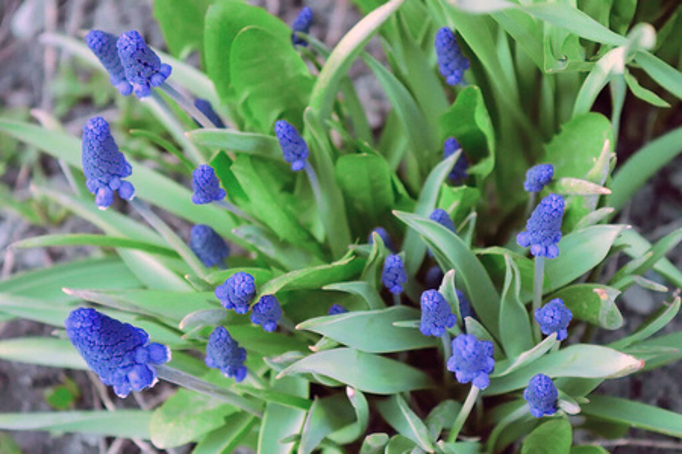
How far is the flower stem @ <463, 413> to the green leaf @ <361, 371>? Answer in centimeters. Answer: About 4.3 centimeters
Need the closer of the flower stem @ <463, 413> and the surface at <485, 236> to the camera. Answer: The flower stem @ <463, 413>
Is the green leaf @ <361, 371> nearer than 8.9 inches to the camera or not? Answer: No
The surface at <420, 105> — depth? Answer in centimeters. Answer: About 50.3 centimeters
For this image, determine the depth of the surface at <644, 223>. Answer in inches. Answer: About 21.9 inches
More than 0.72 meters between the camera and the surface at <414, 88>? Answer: No
